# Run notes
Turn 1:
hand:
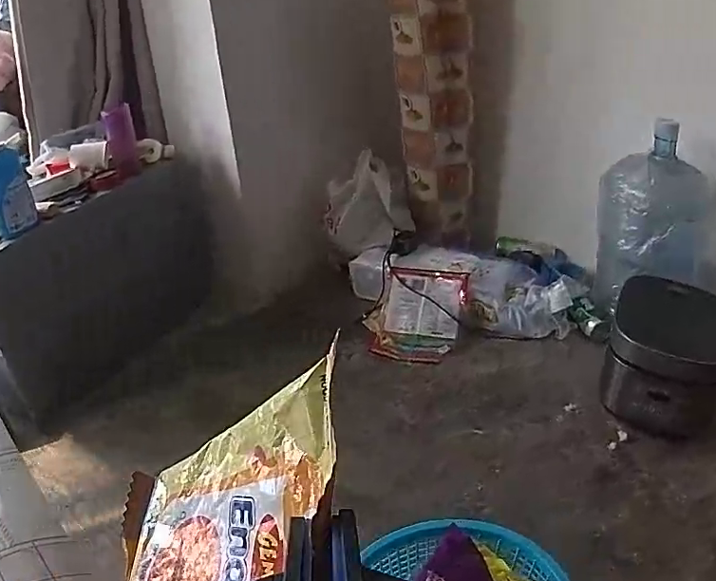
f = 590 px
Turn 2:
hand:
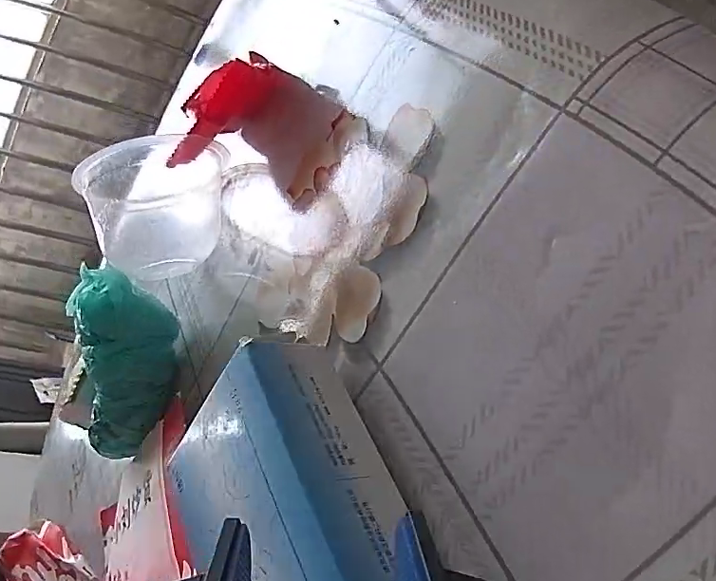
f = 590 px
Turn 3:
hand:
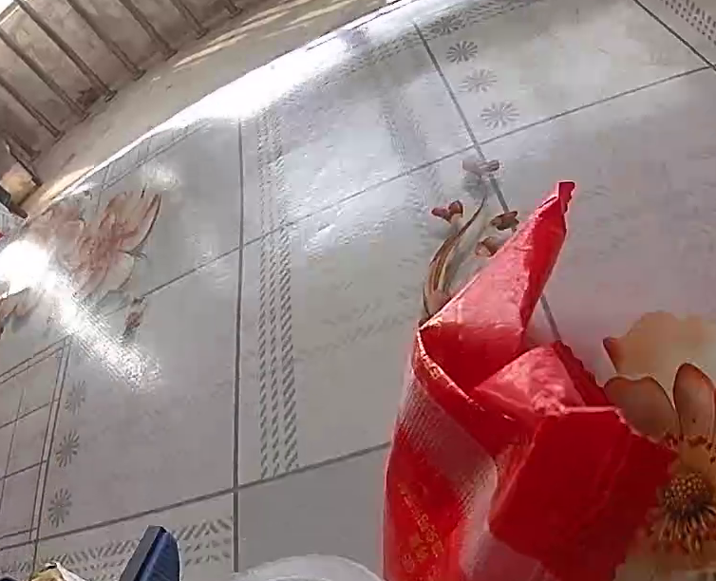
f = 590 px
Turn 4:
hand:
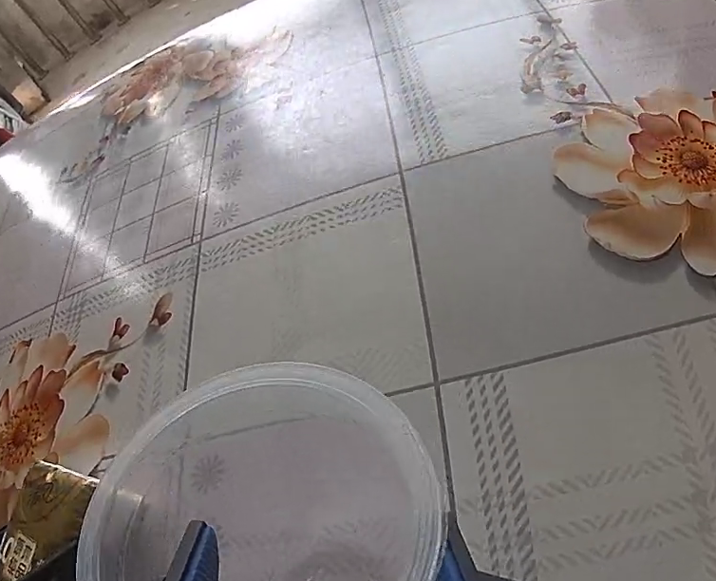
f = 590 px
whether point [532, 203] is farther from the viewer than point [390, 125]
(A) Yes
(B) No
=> (B) No
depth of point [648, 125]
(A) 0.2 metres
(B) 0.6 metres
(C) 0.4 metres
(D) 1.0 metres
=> (A) 0.2 metres
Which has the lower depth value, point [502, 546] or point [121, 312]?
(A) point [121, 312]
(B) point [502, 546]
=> (B) point [502, 546]
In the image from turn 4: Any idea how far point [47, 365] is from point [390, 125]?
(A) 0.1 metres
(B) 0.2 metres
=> (B) 0.2 metres
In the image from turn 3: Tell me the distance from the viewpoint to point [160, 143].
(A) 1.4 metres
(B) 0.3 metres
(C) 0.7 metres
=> (B) 0.3 metres
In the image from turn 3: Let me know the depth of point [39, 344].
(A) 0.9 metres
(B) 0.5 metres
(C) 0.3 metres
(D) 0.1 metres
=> (C) 0.3 metres
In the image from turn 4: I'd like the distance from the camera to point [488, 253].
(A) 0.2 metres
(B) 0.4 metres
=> (A) 0.2 metres
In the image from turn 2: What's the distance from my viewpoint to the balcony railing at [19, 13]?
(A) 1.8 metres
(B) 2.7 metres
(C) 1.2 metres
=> (A) 1.8 metres
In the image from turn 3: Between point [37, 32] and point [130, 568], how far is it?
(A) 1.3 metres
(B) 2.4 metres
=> (B) 2.4 metres
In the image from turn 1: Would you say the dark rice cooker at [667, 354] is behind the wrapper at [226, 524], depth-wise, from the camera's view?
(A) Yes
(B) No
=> (A) Yes
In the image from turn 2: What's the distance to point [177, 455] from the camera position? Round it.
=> 0.2 metres
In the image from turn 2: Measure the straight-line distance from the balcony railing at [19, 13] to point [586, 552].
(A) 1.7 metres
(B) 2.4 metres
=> (B) 2.4 metres
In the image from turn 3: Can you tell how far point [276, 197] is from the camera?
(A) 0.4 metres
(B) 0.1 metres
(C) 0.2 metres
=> (C) 0.2 metres
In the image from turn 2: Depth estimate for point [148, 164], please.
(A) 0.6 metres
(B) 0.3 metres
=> (B) 0.3 metres
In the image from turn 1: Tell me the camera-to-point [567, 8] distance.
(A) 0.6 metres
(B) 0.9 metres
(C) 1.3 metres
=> (C) 1.3 metres
